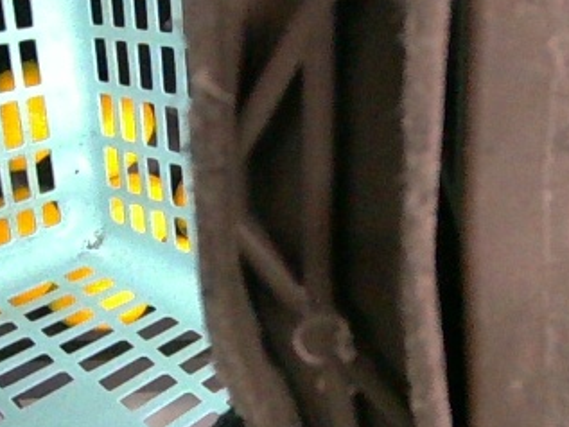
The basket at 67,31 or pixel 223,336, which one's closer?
Pixel 223,336.
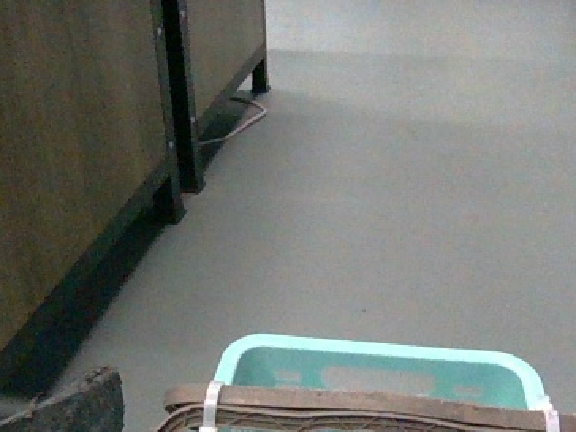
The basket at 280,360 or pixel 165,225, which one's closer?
The basket at 280,360.
